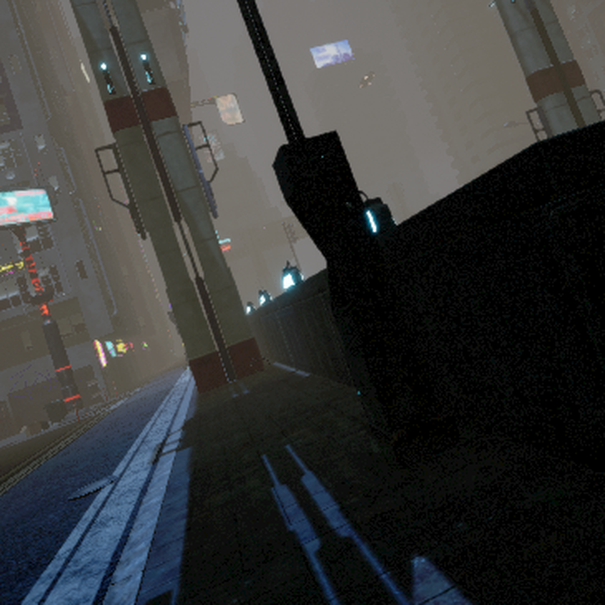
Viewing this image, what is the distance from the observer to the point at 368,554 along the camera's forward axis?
11.3ft

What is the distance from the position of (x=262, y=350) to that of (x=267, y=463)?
15.9 m

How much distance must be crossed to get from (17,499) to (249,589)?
8386mm

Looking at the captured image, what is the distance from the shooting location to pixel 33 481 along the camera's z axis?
1169cm

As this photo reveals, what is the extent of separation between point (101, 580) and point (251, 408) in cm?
600

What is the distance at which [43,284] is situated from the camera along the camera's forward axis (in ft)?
115

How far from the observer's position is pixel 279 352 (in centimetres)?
1693

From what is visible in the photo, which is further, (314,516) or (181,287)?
(181,287)

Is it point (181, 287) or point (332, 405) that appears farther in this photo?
point (181, 287)

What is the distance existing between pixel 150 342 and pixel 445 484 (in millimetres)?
64455

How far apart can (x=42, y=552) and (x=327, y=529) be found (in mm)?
3863

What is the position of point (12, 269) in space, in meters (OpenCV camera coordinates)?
(-18.65, -2.30, 34.40)

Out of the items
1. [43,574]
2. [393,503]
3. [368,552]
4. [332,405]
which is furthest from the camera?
[332,405]

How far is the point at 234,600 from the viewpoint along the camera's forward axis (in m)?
3.50

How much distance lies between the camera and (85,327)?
38022mm

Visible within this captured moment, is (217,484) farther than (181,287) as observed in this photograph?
No

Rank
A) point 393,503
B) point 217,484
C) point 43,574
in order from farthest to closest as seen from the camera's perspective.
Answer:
point 217,484 > point 43,574 > point 393,503

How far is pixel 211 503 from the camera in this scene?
5647 millimetres

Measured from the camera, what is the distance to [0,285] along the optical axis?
34.5 metres

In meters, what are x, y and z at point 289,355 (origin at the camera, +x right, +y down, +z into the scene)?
(-0.36, 1.40, 14.98)

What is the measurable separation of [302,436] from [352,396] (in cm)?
152

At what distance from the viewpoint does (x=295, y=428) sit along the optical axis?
24.8 feet

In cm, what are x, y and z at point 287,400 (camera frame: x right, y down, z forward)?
(-27, 176, 1011)
